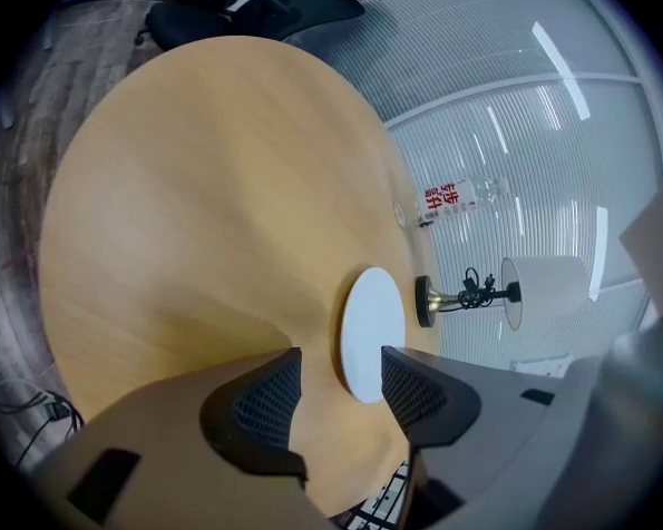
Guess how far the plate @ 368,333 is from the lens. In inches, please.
6.9 inches

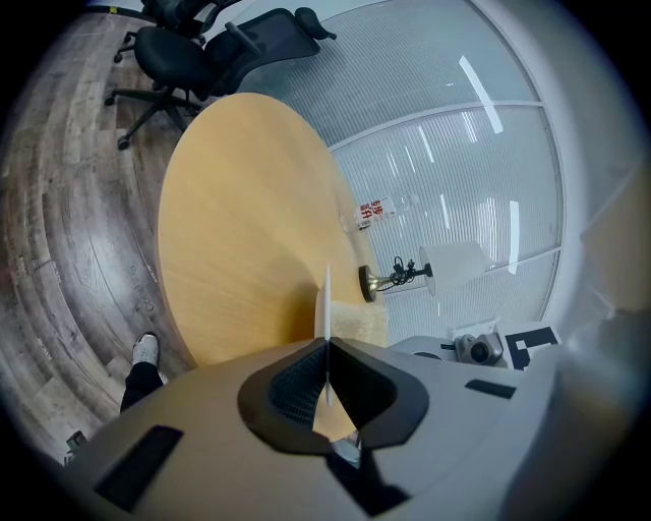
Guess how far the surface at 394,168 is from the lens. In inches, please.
30.9 inches

